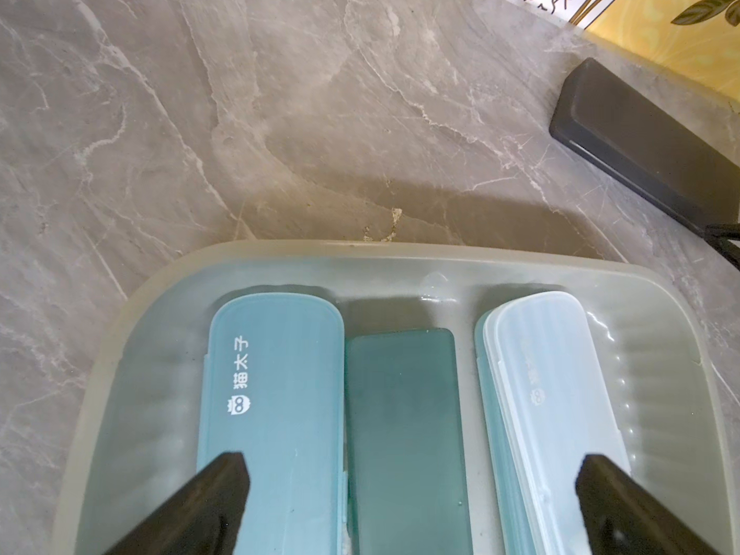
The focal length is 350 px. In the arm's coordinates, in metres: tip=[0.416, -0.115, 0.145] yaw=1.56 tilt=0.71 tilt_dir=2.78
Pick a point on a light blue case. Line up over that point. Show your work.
Light blue case: at (272, 414)
Going straight down, the gripper lands at: (348, 407)
Offset right in the picture ≈ -0.041 m
Offset up in the picture ≈ -0.001 m
Picture right, in the arm's axes = (cos(yaw), sin(yaw)) = (cos(1.56), sin(1.56)) = (0.011, 1.000)
Picture up, in the arm's axes = (-sin(yaw), cos(yaw)) = (-1.000, 0.011)
Move = offset right × picture right + offset up × picture up = -0.041 × (0.011, 1.000) + (-0.001) × (-1.000, 0.011) = (0.001, -0.041) m
Goal = tip + move = (0.416, -0.115) + (0.001, -0.041) = (0.417, -0.156) m
Length of the move = √(0.001² + (-0.041)²) = 0.041 m
Lined up to begin with (within 0.02 m)? 0.041 ≥ 0.02, so no
